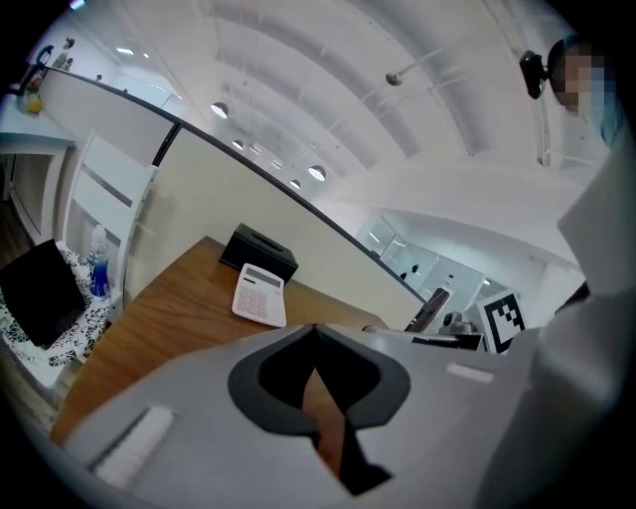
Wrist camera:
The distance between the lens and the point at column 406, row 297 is 36.4 in.
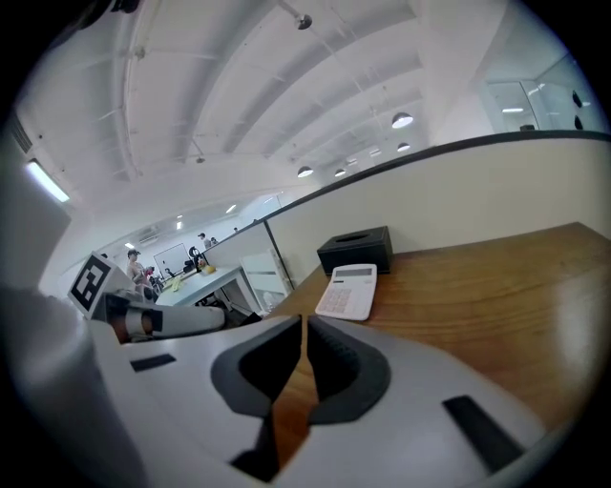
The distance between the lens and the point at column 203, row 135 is 90.9 in.
